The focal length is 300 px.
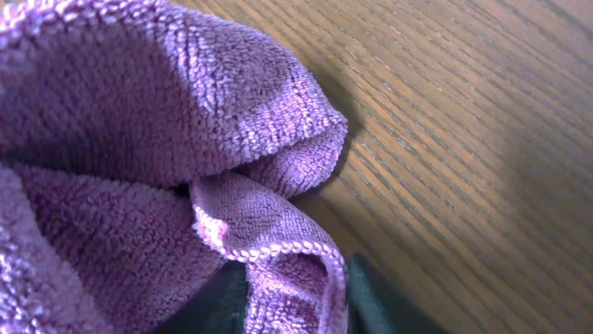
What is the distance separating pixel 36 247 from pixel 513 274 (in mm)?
159

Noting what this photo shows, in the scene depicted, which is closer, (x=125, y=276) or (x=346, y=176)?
(x=125, y=276)

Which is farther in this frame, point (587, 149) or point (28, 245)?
point (587, 149)

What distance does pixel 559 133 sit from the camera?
13.4 centimetres

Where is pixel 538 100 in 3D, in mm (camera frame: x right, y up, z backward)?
(114, 30, -139)

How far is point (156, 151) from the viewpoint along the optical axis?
0.097 m

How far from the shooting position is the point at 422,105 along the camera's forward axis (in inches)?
5.66

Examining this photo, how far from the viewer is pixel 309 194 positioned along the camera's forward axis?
0.138 meters

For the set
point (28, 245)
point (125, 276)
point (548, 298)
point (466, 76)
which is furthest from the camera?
point (466, 76)

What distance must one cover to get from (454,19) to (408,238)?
0.115 m

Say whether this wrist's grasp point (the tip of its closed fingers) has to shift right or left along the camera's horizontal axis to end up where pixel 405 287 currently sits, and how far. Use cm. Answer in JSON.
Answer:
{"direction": "right", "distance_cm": 4.6}

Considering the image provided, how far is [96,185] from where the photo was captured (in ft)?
0.299

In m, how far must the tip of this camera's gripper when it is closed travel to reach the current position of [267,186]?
0.041

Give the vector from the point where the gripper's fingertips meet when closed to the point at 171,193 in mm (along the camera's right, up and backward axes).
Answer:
(-43, 25, -12)

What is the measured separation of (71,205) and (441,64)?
6.41 inches

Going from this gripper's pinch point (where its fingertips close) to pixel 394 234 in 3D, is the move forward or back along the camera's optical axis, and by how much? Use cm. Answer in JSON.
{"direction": "forward", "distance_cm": 3.5}

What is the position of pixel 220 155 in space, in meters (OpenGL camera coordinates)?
(-0.025, 0.004, -0.104)

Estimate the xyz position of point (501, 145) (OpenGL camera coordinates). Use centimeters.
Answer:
(9.4, 0.9, -13.5)

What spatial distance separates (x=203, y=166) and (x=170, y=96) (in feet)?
0.085

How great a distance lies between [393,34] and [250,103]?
9.7 cm

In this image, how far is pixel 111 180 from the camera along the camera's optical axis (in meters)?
0.096

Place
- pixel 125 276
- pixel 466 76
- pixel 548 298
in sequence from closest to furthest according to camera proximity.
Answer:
pixel 125 276 < pixel 548 298 < pixel 466 76

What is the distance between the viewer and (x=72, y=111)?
7.9 cm

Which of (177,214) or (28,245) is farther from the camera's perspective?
(177,214)

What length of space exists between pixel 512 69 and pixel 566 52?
0.026 meters

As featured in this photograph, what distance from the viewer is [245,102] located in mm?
100

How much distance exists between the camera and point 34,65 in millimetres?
68
